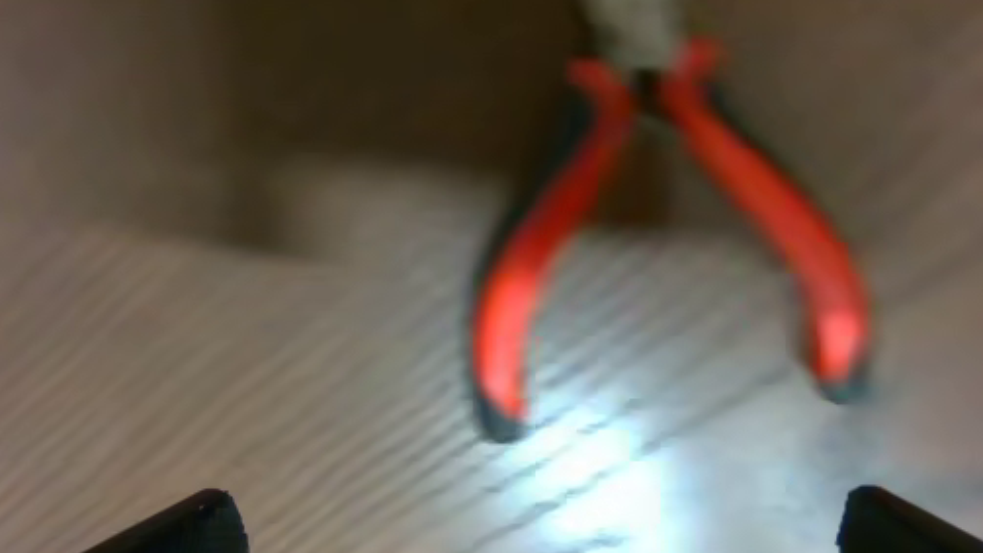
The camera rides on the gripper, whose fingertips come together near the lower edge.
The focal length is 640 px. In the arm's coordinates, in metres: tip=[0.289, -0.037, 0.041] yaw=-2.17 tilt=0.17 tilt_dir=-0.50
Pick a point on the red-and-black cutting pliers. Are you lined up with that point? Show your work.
Red-and-black cutting pliers: pixel (649, 59)
Where the gripper would land: (534, 398)
Error right in the picture ≈ 0.022 m
Error up in the picture ≈ 0.073 m
Picture right, in the arm's axes = (cos(yaw), sin(yaw)) = (cos(-2.17), sin(-2.17)) = (-0.564, -0.826)
Picture up, in the arm's axes = (-sin(yaw), cos(yaw)) = (0.826, -0.564)
Move = error right · picture right + error up · picture up = 0.022 · (-0.564, -0.826) + 0.073 · (0.826, -0.564) = (0.048, -0.059) m
Goal = tip + move = (0.289, -0.037) + (0.048, -0.059) = (0.337, -0.096) m
Distance to move = √(0.048² + (-0.059)²) = 0.076 m
Lined up (within 0.02 m)? 0.076 ≥ 0.02, so no
